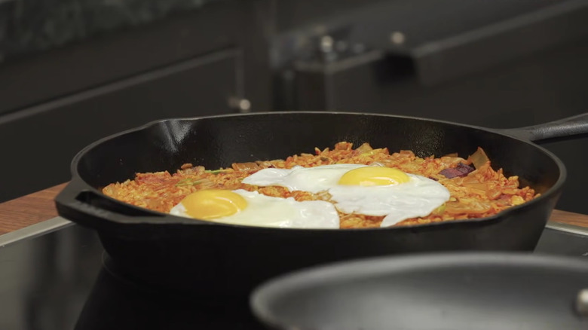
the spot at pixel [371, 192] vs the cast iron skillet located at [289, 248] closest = the cast iron skillet located at [289, 248]
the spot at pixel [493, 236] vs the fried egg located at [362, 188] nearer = the spot at pixel [493, 236]
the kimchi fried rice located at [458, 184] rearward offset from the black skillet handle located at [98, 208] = 14.8 cm
